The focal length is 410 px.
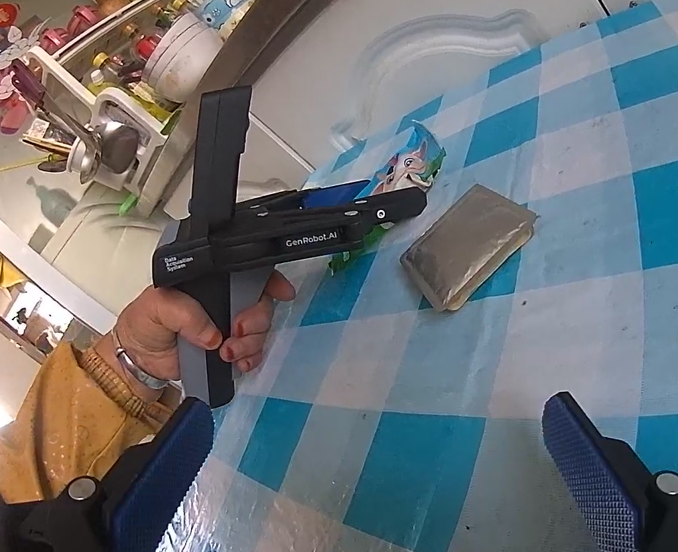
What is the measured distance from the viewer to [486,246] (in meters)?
0.18

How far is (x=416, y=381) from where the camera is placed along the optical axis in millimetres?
176

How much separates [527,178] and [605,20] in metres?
0.20

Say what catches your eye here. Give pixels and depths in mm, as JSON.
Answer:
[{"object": "sachet", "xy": [468, 254], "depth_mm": 185}, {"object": "packet", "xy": [409, 164], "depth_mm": 288}]

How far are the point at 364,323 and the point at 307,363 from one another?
5.0cm

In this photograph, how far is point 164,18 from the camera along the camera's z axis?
0.68 m

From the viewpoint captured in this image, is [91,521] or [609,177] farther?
[609,177]

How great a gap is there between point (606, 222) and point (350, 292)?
165 mm

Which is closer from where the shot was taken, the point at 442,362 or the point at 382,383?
the point at 442,362

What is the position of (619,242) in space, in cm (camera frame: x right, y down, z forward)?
(11.0, -1.4, 13.4)

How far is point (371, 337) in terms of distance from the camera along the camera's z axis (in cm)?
22.2

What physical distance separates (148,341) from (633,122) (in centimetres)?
31.8

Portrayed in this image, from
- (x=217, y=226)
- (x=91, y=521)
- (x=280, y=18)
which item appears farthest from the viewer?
(x=280, y=18)

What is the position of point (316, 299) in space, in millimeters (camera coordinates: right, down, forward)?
(-17, 17, 301)

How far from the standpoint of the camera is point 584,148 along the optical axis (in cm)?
17.8

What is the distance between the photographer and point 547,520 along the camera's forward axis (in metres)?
0.10

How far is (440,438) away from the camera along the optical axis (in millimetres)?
148

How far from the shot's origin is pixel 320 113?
0.46m
